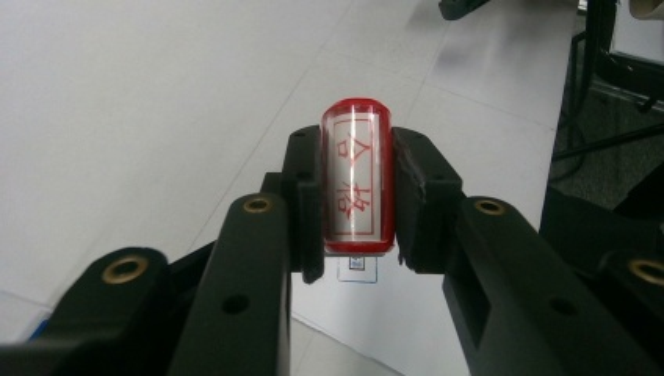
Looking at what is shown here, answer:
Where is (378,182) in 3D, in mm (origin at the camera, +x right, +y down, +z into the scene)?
(14, -2, 103)

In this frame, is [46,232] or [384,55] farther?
[384,55]

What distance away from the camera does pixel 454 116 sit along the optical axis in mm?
264

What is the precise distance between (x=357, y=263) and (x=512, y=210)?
13.9cm

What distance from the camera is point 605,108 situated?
1.08 metres

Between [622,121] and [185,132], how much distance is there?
1.31 m

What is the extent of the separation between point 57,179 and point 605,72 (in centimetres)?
86.0

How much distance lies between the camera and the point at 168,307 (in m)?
0.06

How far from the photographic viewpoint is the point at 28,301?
198 mm

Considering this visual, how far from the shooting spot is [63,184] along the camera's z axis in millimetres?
232

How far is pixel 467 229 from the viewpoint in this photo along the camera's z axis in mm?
74

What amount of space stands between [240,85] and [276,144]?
6.6 centimetres

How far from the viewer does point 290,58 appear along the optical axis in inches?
11.31

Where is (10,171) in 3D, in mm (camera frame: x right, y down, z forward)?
(-225, -12, 236)

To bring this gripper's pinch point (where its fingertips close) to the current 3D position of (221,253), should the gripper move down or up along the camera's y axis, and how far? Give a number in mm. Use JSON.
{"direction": "down", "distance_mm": 17}

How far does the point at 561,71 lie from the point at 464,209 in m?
0.29

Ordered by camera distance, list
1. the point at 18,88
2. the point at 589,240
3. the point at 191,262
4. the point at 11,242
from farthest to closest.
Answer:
1. the point at 589,240
2. the point at 18,88
3. the point at 11,242
4. the point at 191,262

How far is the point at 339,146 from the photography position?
10.5cm

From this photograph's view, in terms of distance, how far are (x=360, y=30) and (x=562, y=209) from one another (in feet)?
0.86

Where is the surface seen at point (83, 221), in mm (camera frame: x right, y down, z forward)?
(-162, 22, 220)

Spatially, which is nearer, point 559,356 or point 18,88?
point 559,356

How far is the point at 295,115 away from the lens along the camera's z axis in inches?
10.26

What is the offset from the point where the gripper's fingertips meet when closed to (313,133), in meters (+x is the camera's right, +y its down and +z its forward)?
(-0.011, -0.013, 0.002)

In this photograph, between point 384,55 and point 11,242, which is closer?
point 11,242

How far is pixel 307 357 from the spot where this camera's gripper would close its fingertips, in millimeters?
127

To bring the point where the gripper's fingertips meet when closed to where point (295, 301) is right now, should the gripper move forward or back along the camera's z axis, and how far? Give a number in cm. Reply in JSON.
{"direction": "forward", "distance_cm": 9.0}

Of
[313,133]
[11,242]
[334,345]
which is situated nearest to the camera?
[313,133]
